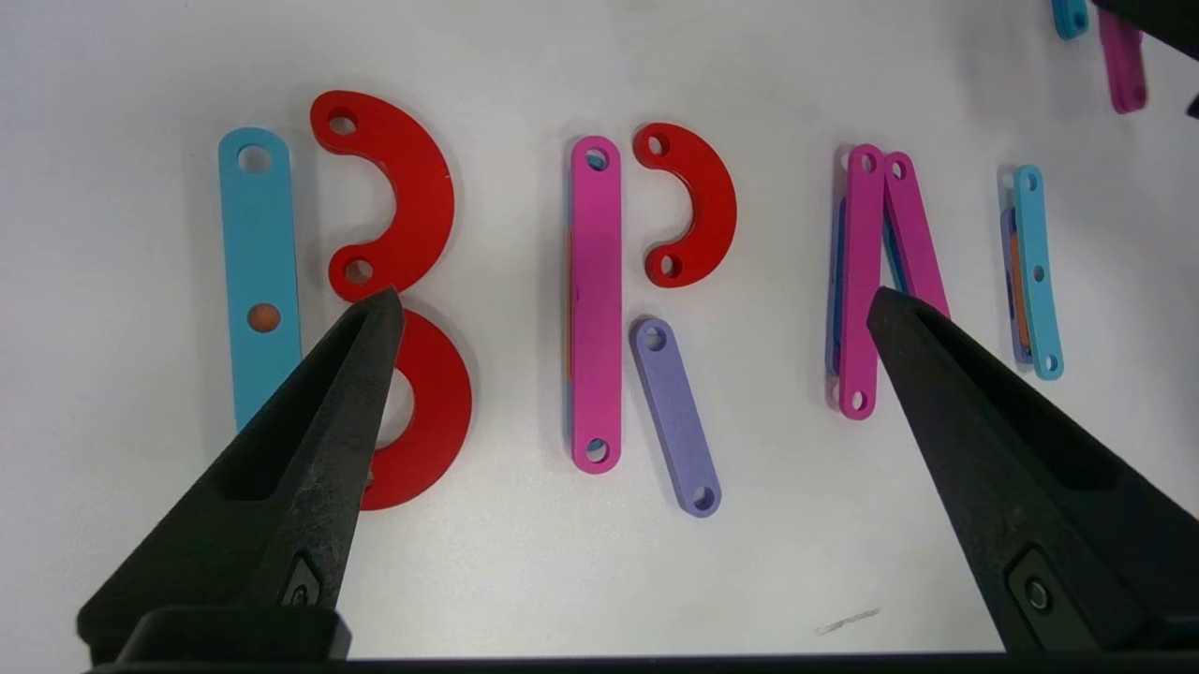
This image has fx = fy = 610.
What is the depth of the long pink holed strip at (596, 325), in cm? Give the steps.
Physical size ≈ 13.1 cm
Edges: (596, 136), (596, 473)
Apparent size = 473 - 136 = 337 px
Distance = focal length * physical size / apparent size = 610 * 13.1 / 337 = 23.7 cm
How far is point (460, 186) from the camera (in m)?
0.226
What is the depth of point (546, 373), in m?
0.238
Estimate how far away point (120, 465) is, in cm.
18.6
